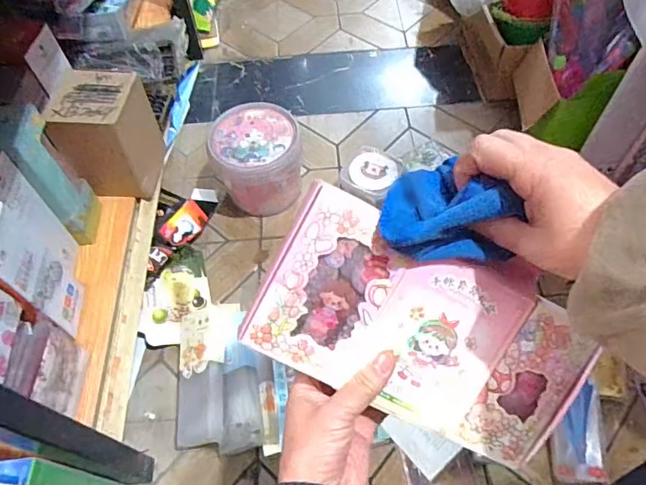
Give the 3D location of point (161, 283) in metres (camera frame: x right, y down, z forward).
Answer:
(-0.257, 0.065, 0.767)

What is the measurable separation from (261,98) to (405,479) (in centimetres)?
75.7

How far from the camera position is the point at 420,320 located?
1.151 feet

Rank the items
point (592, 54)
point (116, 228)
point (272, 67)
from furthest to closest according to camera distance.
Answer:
1. point (272, 67)
2. point (592, 54)
3. point (116, 228)

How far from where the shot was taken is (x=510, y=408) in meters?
0.368

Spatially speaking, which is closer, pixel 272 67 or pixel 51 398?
pixel 51 398

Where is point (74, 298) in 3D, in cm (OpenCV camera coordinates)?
(-32.1, 7.2, 62.2)

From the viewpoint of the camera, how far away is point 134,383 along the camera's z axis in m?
0.699

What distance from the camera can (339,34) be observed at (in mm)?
1109

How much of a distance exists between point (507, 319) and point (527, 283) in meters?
0.030

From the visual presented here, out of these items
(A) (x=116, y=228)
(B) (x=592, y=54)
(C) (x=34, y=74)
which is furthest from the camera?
(B) (x=592, y=54)

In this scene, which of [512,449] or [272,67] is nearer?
[512,449]

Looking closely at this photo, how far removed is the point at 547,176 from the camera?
0.909ft

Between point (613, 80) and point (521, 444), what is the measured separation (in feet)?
1.836

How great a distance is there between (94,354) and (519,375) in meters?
0.497

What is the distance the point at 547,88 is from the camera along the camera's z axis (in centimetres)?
77.8

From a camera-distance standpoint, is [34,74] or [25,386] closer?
[25,386]

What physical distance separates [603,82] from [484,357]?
542 millimetres

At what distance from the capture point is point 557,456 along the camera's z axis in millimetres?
625

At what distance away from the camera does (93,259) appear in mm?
681

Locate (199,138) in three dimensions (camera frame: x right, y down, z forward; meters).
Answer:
(-0.242, -0.203, 0.944)

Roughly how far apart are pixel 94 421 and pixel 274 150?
450mm

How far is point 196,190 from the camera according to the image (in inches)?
34.16
